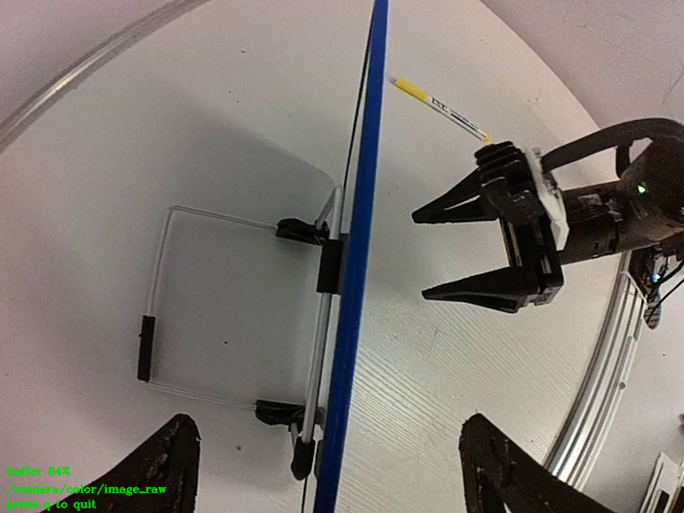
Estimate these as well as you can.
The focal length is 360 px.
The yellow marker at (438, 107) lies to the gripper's right.
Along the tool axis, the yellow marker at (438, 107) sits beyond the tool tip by 39 cm.
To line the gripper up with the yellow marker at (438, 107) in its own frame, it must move 7 cm up.
